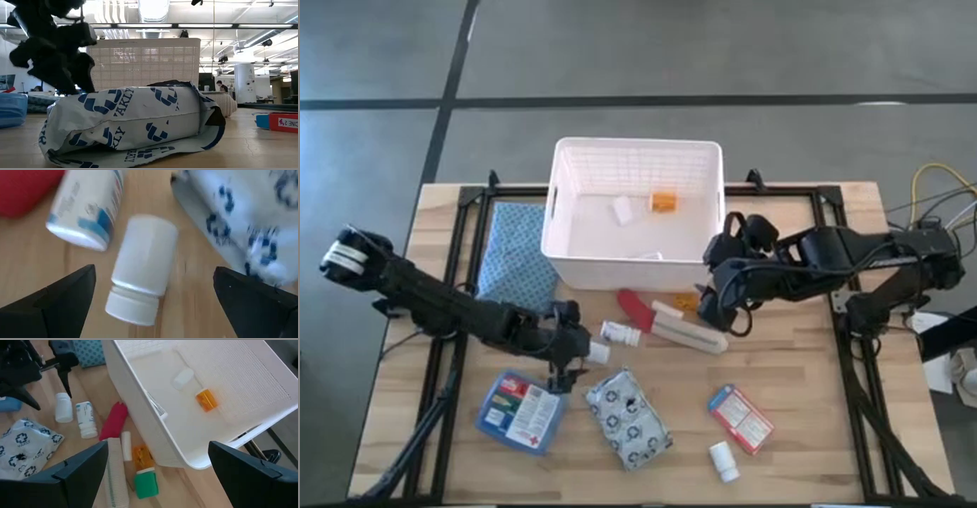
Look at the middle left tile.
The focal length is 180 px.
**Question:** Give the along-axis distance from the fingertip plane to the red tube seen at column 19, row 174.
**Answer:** Approx. 68 mm

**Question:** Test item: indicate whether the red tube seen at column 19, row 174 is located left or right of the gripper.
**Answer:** Left

